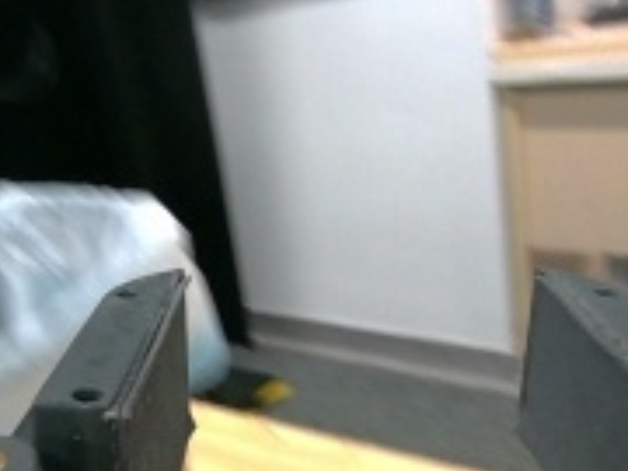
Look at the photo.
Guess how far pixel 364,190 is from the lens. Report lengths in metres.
1.734 metres
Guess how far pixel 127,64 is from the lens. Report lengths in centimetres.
154.9 centimetres
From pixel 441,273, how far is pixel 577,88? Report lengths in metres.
0.503 metres
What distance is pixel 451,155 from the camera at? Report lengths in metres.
1.583 metres
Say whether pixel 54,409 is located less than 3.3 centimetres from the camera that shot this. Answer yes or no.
no
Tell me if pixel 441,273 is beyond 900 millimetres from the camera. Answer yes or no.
yes
